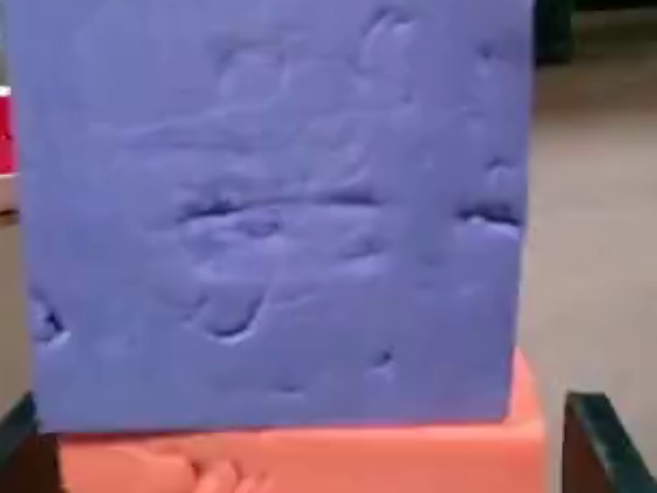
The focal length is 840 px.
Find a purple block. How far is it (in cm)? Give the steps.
Location: (270, 117)
Edge pixels: (20, 178), (526, 178)
Size in pixels = 526 - 20 = 506 px
Physical size: about 6.1 cm
Distance = focal length * physical size / size in pixels = 840 * 6.1 / 506 = 10.1 cm
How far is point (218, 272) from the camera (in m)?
0.103
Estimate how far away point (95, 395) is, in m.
0.104
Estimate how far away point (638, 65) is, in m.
0.758
